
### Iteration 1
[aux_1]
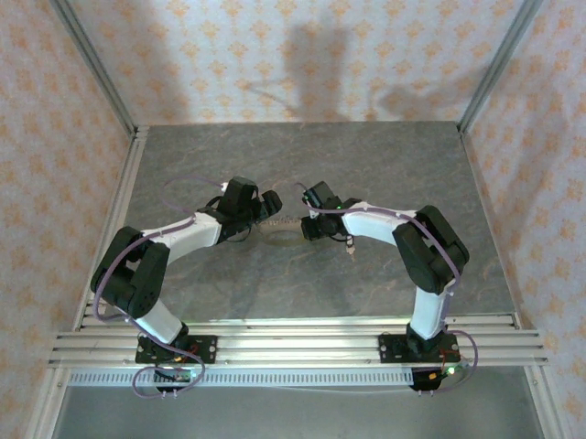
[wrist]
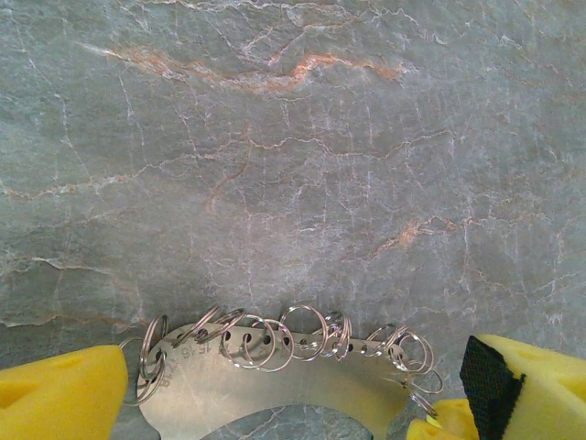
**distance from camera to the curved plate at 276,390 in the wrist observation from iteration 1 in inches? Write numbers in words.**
Six inches


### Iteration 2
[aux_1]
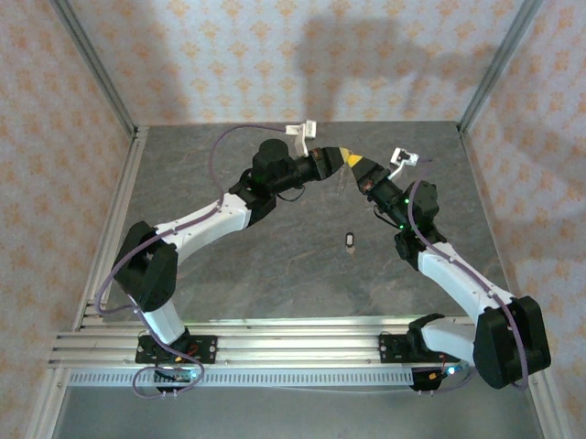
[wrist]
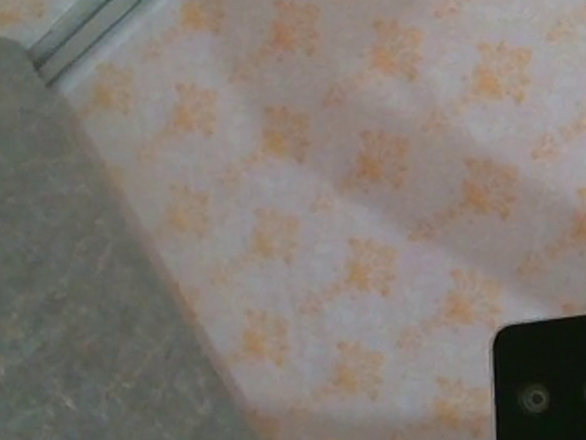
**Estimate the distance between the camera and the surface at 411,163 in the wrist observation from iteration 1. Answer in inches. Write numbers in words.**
Nine inches

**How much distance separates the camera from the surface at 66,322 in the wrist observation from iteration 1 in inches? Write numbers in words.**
Five inches

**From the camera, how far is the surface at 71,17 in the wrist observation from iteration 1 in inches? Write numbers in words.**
Five inches

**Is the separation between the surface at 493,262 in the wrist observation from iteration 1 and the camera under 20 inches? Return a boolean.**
True

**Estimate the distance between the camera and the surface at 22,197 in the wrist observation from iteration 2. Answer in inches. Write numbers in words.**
Twenty-three inches

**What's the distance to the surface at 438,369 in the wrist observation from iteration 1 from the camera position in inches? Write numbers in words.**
Nine inches

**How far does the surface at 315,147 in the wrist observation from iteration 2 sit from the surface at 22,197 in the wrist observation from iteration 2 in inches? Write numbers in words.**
Nine inches

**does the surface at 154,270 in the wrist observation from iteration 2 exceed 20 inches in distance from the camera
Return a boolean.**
True

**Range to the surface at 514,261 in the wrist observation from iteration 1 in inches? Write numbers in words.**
Eleven inches

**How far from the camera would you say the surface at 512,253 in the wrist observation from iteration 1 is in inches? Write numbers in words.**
Eleven inches

